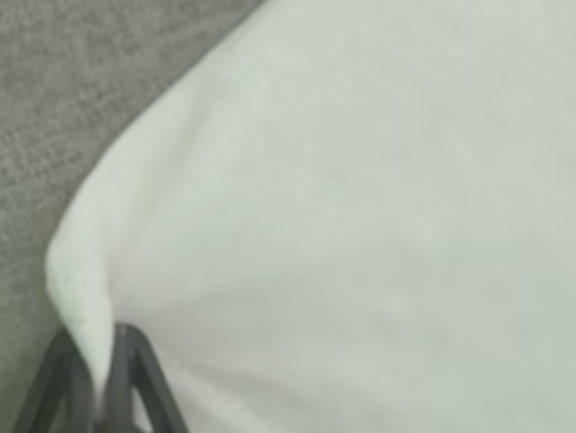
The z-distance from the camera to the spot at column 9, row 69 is 8.4 cm.
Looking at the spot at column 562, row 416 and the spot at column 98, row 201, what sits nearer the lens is the spot at column 98, row 201.
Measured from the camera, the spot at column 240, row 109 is 9.5 cm away.
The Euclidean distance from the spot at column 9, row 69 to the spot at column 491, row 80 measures 6.5 cm.
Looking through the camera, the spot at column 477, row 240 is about 10.9 cm away.
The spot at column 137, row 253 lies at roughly 9.1 cm from the camera.
